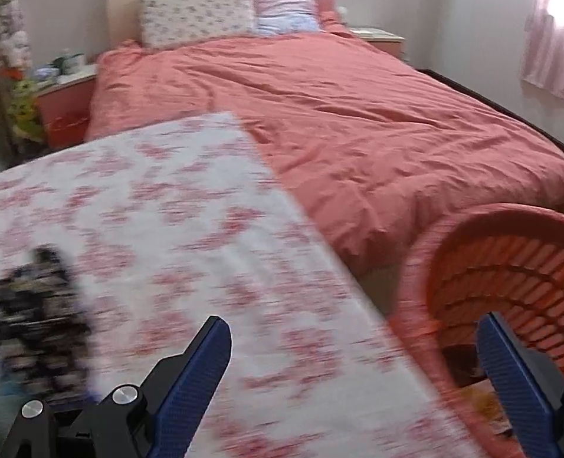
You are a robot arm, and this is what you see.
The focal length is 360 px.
[INFO] the point at [561, 131] z distance from camera: 186.6 cm
[INFO] the nightstand at pixel [65, 108] z distance from camera: 172.1 cm
[INFO] the pink floral cloth at pixel [180, 252] z distance from camera: 26.8 cm
[INFO] the point at [415, 353] z distance from camera: 20.4 cm
[INFO] the point at [317, 217] z distance from camera: 69.1 cm
